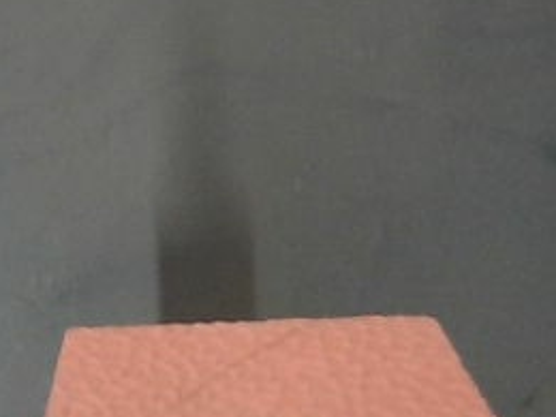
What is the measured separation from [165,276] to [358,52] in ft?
0.178

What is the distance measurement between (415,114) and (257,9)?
1.37 inches

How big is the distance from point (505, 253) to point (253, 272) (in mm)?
48

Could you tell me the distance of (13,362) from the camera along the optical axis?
18.6cm

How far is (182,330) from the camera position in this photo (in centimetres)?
14.5

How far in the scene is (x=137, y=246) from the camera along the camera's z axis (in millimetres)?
184

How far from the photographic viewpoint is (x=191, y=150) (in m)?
0.181

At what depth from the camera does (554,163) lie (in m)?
0.190

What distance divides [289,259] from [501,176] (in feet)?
0.138

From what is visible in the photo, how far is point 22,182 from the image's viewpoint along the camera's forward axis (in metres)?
0.178

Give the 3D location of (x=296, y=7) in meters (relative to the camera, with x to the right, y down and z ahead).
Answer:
(0.003, -0.036, 0.178)

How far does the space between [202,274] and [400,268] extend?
1.49 inches

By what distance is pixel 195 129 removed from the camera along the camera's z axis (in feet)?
0.592

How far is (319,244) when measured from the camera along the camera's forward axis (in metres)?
0.188

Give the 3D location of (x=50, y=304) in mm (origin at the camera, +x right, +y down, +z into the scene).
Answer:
(-43, 18, 184)

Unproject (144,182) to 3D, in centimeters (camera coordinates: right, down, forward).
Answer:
(-2.5, -0.5, 18.1)

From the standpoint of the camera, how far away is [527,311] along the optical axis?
19.7cm

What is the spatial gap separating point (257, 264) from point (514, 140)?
53mm
